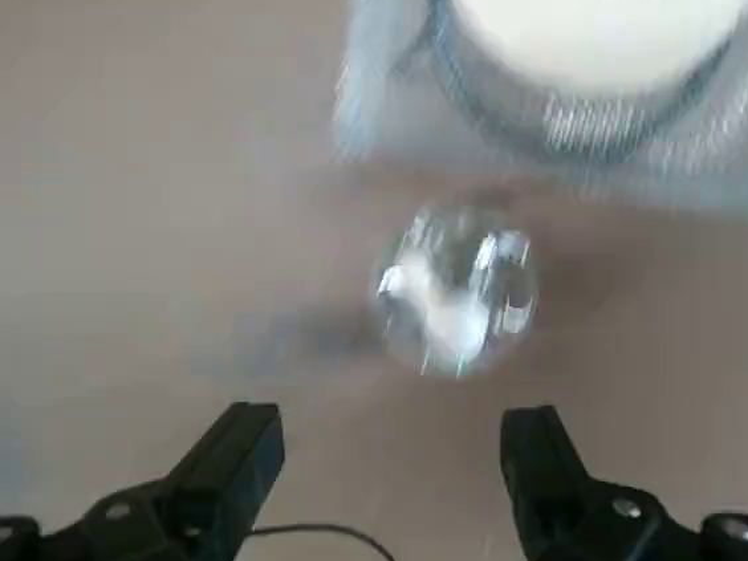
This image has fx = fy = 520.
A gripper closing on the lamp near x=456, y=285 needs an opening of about 8.8 cm.
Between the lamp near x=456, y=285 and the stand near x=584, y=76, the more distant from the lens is the lamp.
